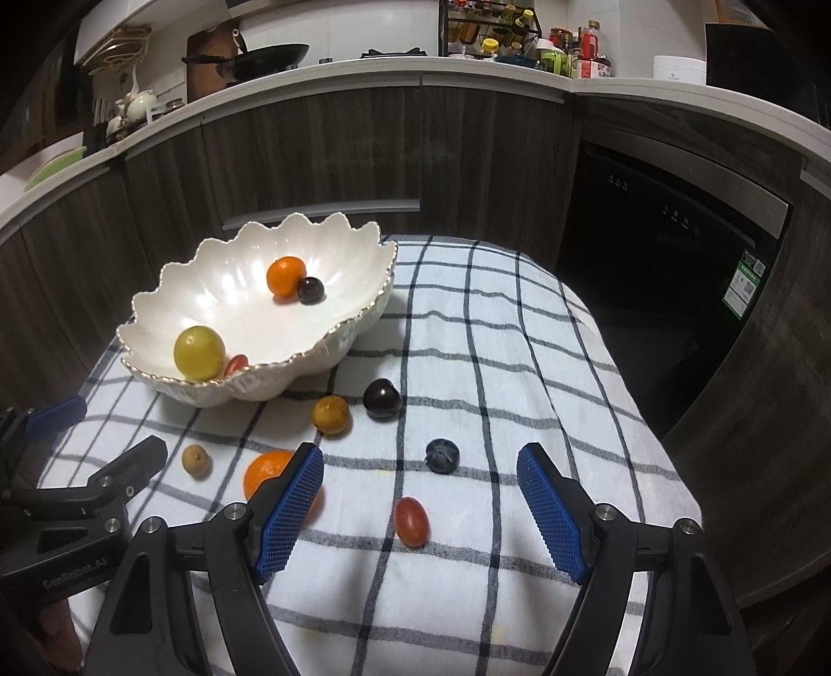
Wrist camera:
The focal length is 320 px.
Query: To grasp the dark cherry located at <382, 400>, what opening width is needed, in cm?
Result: 2.6
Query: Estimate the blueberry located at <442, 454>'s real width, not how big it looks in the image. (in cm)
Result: 2.0
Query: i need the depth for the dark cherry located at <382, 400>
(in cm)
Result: 21.6
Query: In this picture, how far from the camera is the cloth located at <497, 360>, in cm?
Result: 26.3
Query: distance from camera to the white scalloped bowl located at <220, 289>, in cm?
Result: 32.9
